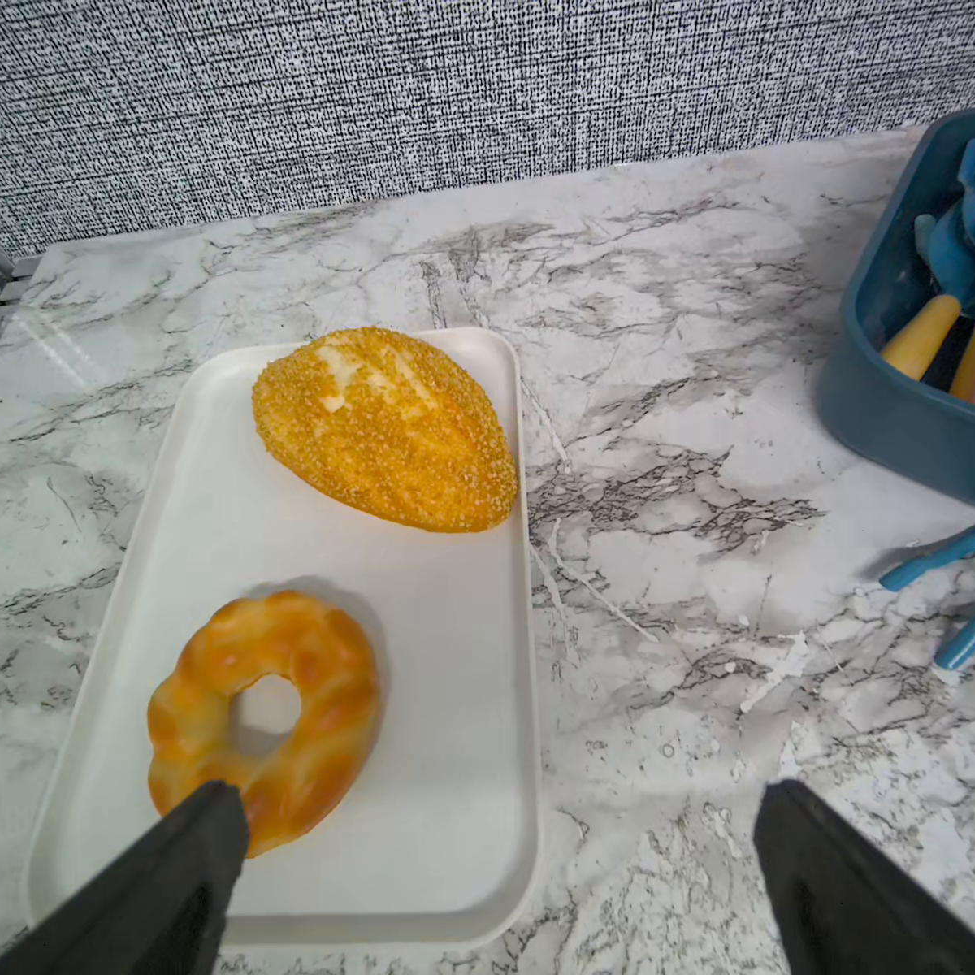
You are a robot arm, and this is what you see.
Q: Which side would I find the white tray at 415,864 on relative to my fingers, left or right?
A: Should be left.
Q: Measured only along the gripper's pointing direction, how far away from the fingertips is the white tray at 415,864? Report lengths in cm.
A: Still 7.4 cm.
